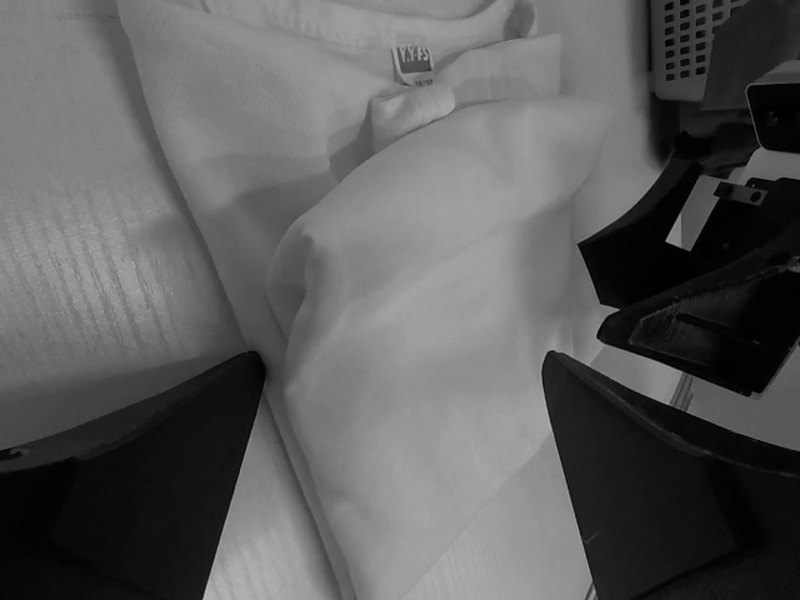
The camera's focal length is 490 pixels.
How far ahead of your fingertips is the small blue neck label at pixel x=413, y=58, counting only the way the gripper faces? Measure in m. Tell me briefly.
0.122m from the fingertips.

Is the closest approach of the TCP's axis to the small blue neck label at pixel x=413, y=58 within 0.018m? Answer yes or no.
no

